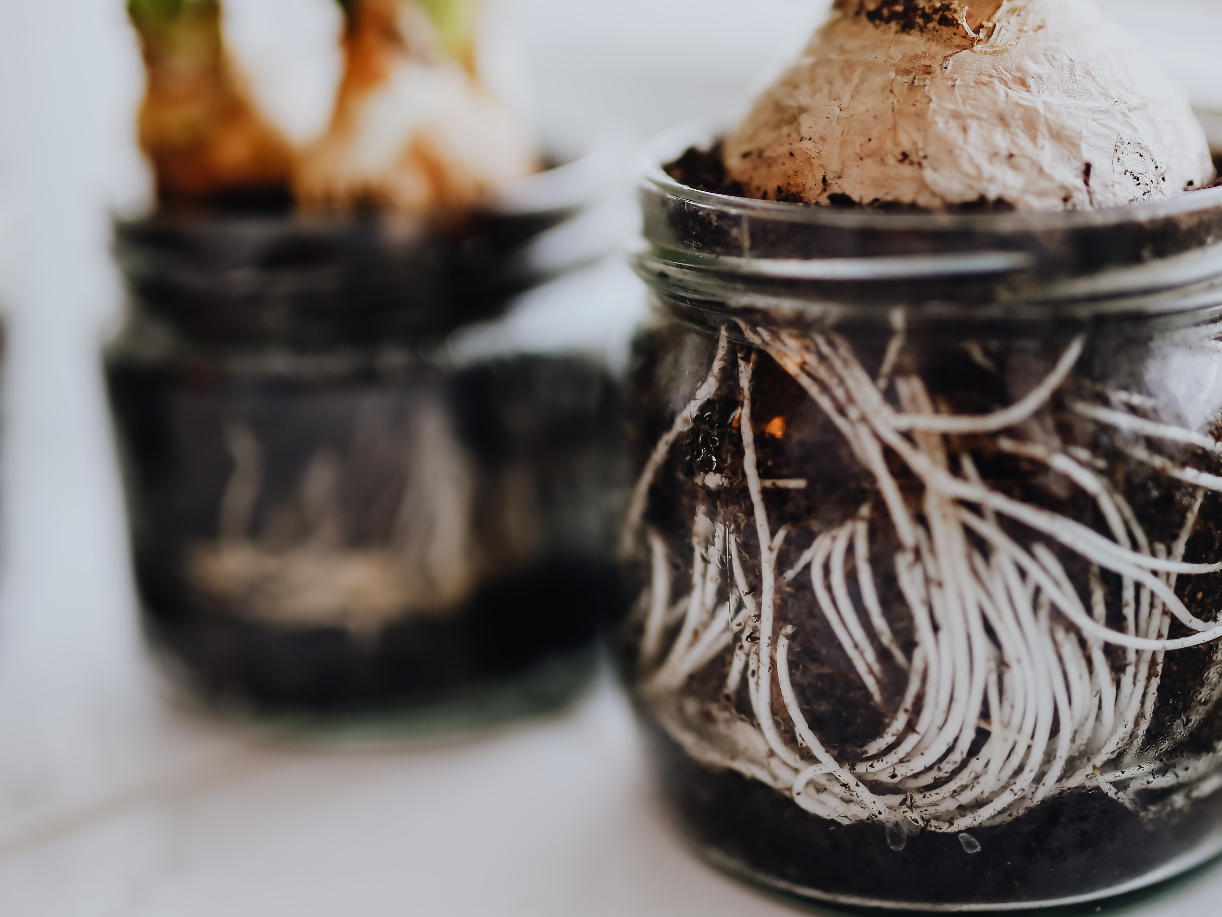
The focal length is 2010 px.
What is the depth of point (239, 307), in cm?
28.8
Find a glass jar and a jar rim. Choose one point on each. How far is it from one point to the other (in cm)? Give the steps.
Glass jar: pixel (966, 535), depth ≈ 22.6 cm
Jar rim: pixel (973, 244), depth ≈ 22.2 cm
Gap across the image ≈ 3.3 cm
Depth gap = 22.6 - 22.2 = 0.4 cm
Straight-line distance = sqrt(gap across the image^2 + depth gap^2) = sqrt(3.3^2 + 0.4^2) = 3.3 cm
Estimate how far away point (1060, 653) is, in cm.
22.9
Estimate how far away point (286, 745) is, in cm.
30.3
